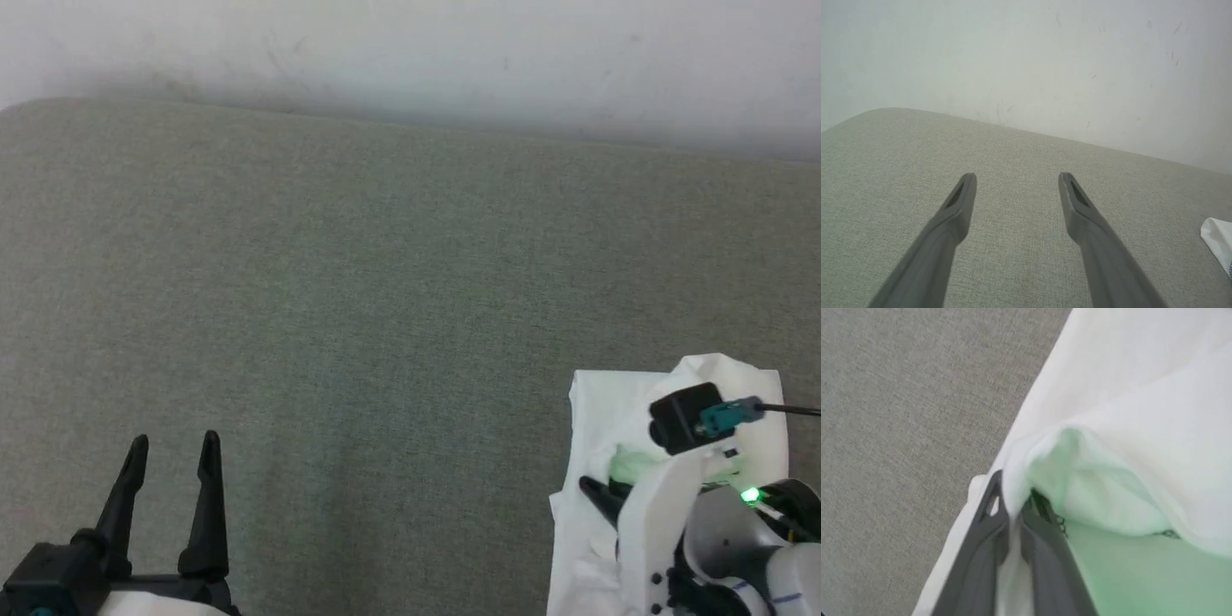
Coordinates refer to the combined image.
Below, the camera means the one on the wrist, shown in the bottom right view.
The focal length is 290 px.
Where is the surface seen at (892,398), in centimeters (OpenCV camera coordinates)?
(-7.4, -3.4, 15.2)

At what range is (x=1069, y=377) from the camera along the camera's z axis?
0.124 m

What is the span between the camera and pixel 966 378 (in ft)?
0.461

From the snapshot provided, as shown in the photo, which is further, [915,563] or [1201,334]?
[915,563]

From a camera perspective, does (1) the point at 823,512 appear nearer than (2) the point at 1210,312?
No

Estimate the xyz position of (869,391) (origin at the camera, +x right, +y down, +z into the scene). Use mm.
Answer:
(-90, -40, 157)

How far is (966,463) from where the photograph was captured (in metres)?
0.137

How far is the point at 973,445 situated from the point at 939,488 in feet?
0.091

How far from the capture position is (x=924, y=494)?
143 millimetres

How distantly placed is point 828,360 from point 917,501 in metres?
0.110

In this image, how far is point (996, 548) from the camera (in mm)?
75

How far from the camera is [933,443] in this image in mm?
143

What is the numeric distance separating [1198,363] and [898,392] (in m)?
0.143

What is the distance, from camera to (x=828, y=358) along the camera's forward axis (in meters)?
0.169

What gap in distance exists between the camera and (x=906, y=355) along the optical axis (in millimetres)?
152

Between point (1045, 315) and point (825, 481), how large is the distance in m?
0.155

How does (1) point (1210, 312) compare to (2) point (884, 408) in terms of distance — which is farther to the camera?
(2) point (884, 408)
